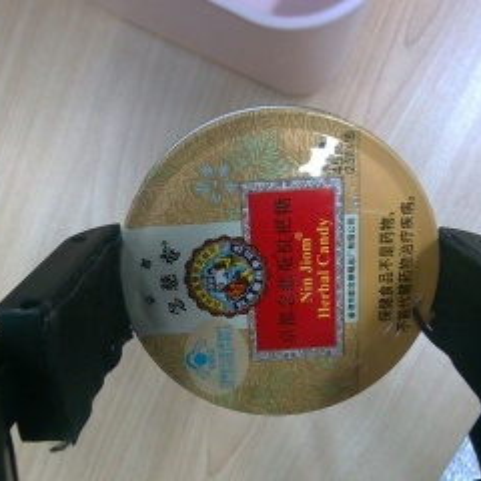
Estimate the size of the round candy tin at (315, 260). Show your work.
Real span ~ 6.7 cm
Edges: (123, 260), (437, 260)
Apparent span = 437 - 123 = 314 px
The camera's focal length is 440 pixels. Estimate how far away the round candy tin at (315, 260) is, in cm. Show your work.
Depth = focal length * real span / apparent span = 440 * 6.7 / 314 = 9.4 cm
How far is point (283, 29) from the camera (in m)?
0.13
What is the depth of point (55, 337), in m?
0.07
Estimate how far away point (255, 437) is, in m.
0.27
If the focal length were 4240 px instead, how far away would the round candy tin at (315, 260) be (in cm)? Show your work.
Depth = focal length * real span / apparent span = 4240 * 6.7 / 314 = 90.5 cm
